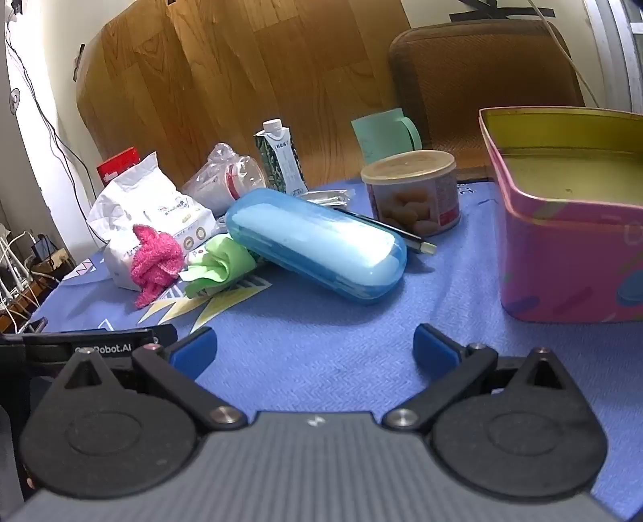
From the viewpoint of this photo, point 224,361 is 17.3 centimetres away.
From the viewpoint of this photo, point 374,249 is 18.3 centimetres away.
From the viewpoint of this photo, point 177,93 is 50.8 centimetres away.
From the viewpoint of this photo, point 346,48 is 39.9 centimetres away.
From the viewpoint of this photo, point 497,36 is 29.5 centimetres away.
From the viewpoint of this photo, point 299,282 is 22.5 centimetres away.
